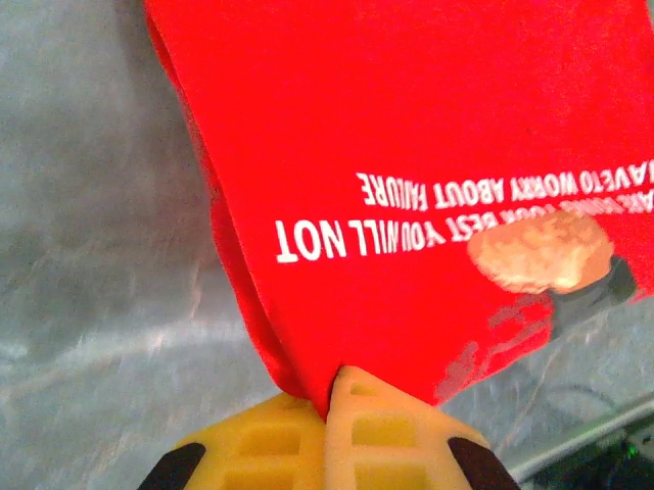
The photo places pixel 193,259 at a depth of 13.4 cm.
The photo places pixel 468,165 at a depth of 16.2 cm.
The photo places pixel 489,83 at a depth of 16.7 cm.
